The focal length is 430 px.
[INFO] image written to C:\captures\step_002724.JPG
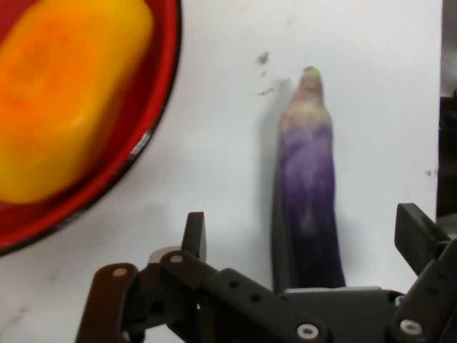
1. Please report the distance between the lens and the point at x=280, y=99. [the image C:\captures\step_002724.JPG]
Approx. 25.1 centimetres
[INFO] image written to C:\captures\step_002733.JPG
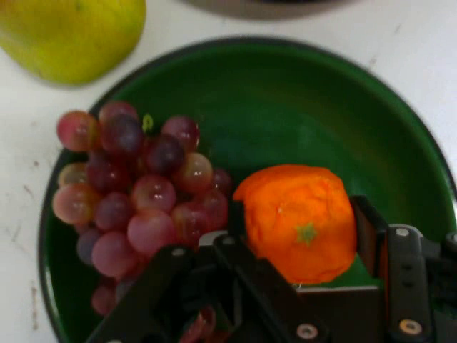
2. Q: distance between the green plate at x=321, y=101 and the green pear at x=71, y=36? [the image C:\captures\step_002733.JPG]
Approx. 13.1 centimetres
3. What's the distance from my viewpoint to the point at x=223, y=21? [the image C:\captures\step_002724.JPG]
Approx. 25.6 centimetres
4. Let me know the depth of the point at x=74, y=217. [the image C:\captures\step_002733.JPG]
Approx. 20.3 centimetres
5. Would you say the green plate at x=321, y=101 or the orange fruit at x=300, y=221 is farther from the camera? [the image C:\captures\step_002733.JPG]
The green plate
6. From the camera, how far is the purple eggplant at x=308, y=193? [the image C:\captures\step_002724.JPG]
Approx. 21.8 centimetres
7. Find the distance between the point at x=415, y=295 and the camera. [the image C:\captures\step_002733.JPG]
Approx. 10.5 centimetres
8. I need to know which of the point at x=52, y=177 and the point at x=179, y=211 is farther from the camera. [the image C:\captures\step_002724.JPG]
The point at x=179, y=211
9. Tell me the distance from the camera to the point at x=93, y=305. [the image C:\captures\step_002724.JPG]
Approx. 11.3 centimetres
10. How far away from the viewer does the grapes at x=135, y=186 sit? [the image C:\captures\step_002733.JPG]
Approx. 20.0 centimetres
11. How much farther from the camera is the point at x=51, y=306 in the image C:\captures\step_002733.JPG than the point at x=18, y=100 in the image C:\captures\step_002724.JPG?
3.9 centimetres
